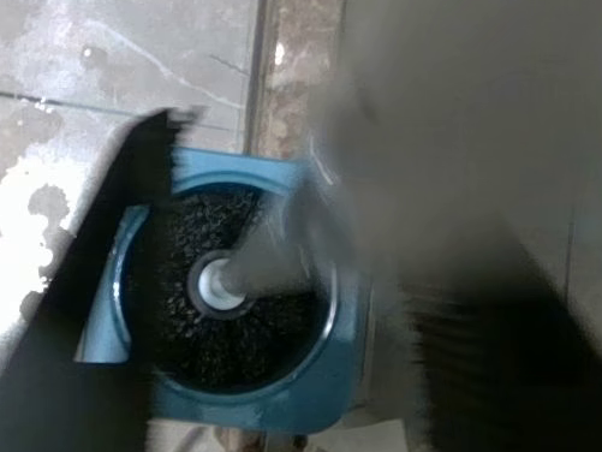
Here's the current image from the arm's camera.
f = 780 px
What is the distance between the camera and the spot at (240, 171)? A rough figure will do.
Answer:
30 centimetres.
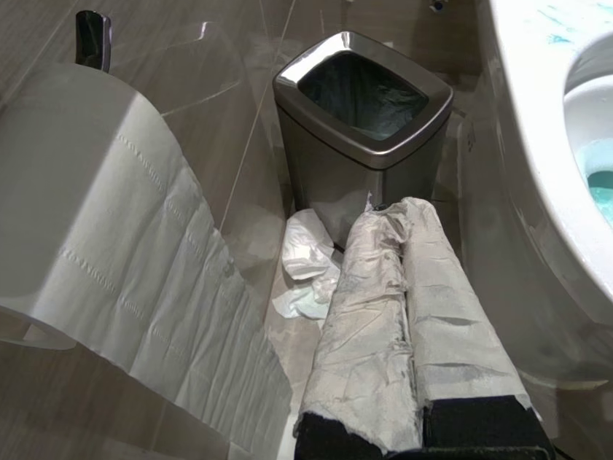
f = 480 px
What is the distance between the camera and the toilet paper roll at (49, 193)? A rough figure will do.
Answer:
17 centimetres.
